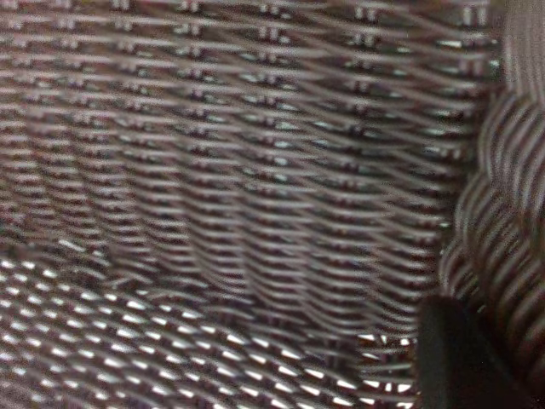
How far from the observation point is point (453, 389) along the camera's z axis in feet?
0.288

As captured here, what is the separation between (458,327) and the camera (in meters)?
0.108

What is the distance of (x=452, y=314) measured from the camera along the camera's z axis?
0.374 ft

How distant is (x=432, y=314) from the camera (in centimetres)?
11.6

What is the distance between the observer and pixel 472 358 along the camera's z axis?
0.097 meters

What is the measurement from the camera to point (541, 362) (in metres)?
0.108
